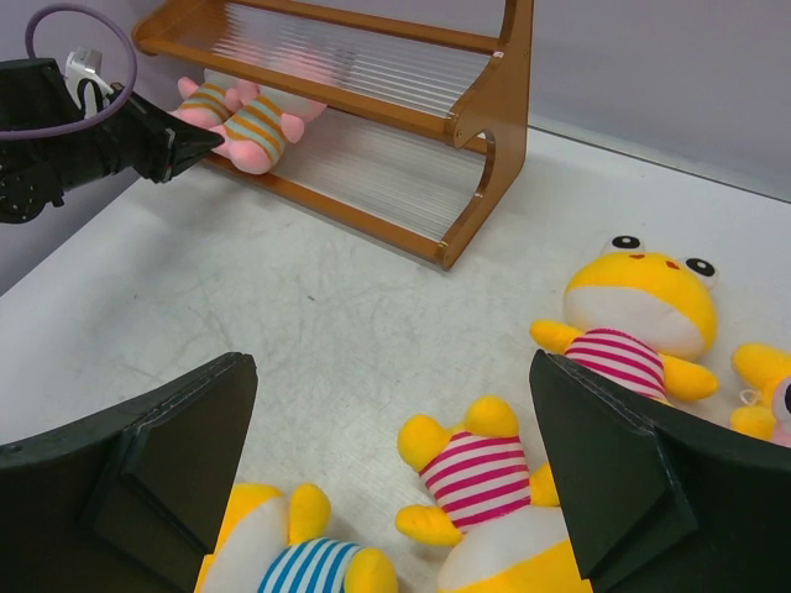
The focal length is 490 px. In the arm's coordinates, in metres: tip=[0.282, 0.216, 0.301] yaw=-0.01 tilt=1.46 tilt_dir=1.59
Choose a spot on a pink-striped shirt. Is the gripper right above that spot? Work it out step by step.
Pink-striped shirt: at (476, 481)
Spot straight below the gripper: (456, 504)
Offset right in the picture ≈ 0.016 m
Offset up in the picture ≈ 0.014 m
Picture right, in the arm's axes = (cos(yaw), sin(yaw)) = (cos(-0.01), sin(-0.01)) = (1.000, -0.010)
Picture up, in the arm's axes = (-sin(yaw), cos(yaw)) = (0.010, 1.000)
Move = offset right × picture right + offset up × picture up = 0.016 × (1.000, -0.010) + 0.014 × (0.010, 1.000) = (0.016, 0.014) m
New position = tip + move = (0.282, 0.216) + (0.016, 0.014) = (0.298, 0.230) m
Distance to move = √(0.016² + 0.014²) = 0.021 m
Lined up (within 0.02 m)? 0.021 ≥ 0.02, so no
